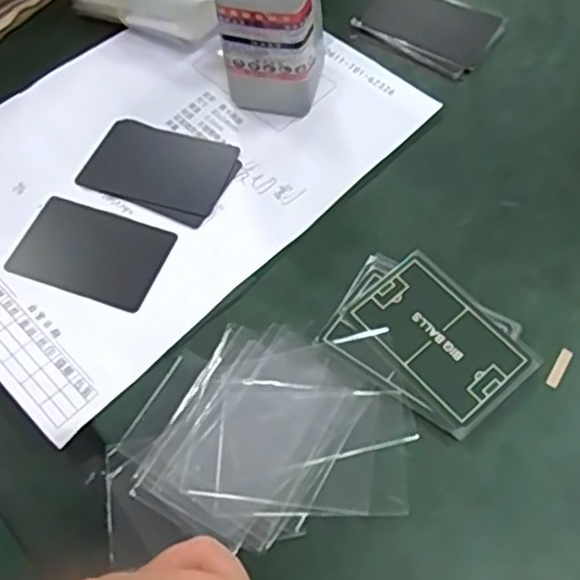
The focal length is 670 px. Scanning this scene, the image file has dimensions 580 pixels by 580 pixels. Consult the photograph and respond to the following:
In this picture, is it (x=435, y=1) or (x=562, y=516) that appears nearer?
(x=562, y=516)

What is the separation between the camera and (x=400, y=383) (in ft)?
1.082

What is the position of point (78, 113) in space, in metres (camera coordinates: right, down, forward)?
(-0.135, -0.113, 0.431)

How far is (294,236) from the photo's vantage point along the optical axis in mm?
382

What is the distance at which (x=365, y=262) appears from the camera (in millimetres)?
366

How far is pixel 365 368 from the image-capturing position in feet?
1.098

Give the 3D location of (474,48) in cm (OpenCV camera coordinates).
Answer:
(12.4, -16.3, 43.8)

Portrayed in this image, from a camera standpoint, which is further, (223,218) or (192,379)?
(223,218)

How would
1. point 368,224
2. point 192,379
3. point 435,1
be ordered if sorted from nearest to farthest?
1. point 192,379
2. point 368,224
3. point 435,1

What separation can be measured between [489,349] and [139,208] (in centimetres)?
21.5

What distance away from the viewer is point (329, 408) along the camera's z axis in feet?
1.078

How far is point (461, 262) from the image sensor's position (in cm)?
36.1

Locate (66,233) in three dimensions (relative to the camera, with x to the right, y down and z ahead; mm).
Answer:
(-130, -33, 395)

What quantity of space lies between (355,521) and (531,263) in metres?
0.166

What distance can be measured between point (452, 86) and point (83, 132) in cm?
23.7

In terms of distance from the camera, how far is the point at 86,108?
0.432 metres

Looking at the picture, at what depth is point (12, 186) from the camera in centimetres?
40.7

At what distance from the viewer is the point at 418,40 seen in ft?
1.470

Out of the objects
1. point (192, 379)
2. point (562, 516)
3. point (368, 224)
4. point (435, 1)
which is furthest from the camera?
point (435, 1)

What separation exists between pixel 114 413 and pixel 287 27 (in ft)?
0.730

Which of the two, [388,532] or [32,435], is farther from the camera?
[32,435]

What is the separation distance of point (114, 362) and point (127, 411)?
0.029m

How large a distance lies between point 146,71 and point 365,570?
334 mm
